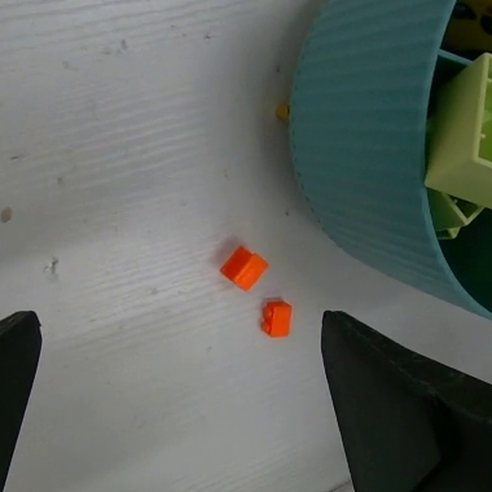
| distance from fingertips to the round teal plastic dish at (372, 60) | 10 cm. |
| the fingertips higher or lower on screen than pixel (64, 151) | Lower. |
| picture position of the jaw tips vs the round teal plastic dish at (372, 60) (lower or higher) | Lower. |
